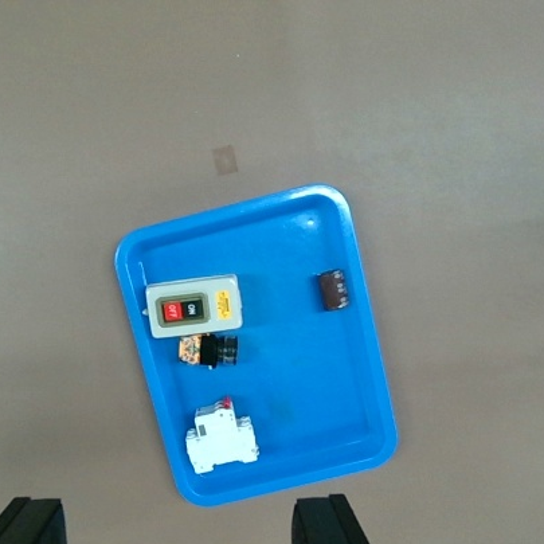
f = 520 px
Prompt: open gripper how much for the white circuit breaker? Answer in centimetres.
Response: 8.0 centimetres

Prompt: how far is it the grey switch box at column 196, row 304 to the white circuit breaker at column 222, row 438
Answer in centimetres.
Response: 15.8 centimetres

Prompt: Judging from the image, how far is the small black push button at column 208, row 349 from the blue tray at column 251, row 343? Answer in centimetres.
Response: 6.0 centimetres

